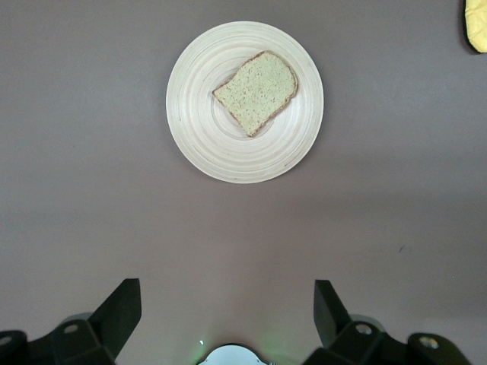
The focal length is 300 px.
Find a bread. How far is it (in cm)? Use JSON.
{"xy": [262, 87], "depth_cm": 56.3}
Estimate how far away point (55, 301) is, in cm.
71.3
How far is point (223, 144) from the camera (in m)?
0.606
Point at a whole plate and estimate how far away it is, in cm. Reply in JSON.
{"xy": [208, 136], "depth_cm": 60.3}
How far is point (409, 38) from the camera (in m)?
0.564
